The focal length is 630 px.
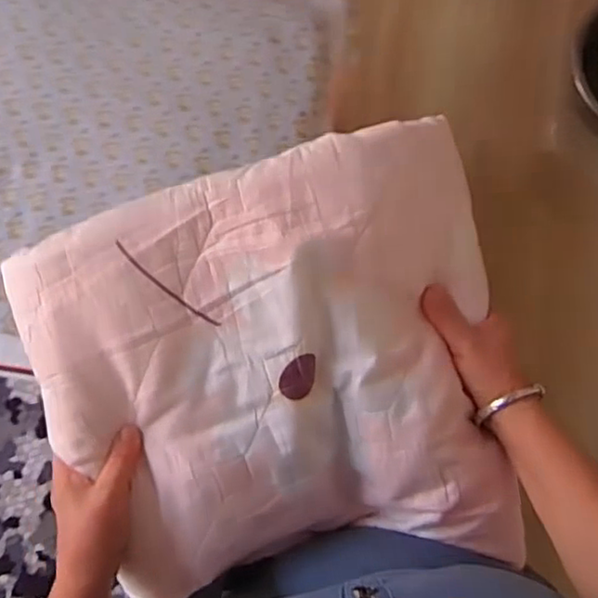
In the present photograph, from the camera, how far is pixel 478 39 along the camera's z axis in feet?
6.04

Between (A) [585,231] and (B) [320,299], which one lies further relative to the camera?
(A) [585,231]

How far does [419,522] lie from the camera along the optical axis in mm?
479

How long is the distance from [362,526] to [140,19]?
0.80 meters

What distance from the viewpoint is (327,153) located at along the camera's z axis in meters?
0.44

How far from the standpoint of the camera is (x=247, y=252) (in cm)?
44.0

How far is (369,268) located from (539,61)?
61.93 inches

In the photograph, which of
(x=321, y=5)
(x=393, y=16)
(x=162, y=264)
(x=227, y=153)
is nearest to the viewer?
(x=162, y=264)

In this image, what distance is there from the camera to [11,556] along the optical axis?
2.432 feet

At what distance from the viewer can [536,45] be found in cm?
177.7

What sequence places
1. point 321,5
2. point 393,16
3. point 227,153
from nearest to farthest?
point 227,153, point 321,5, point 393,16

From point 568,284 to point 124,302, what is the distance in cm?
157.3

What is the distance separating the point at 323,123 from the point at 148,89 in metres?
0.27

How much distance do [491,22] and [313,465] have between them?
1.68 meters

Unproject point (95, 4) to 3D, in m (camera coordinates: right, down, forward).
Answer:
(-0.306, -0.438, 0.952)

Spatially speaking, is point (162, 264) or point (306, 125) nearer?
point (162, 264)

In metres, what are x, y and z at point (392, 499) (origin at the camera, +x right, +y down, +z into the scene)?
(0.071, 0.153, 0.473)

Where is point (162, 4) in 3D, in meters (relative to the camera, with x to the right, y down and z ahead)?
(-0.207, -0.441, 0.966)

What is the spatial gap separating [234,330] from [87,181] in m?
0.52

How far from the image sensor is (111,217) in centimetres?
45.0

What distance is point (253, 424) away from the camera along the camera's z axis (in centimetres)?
45.9

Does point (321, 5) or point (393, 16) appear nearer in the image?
point (321, 5)

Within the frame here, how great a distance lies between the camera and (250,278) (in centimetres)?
44.4
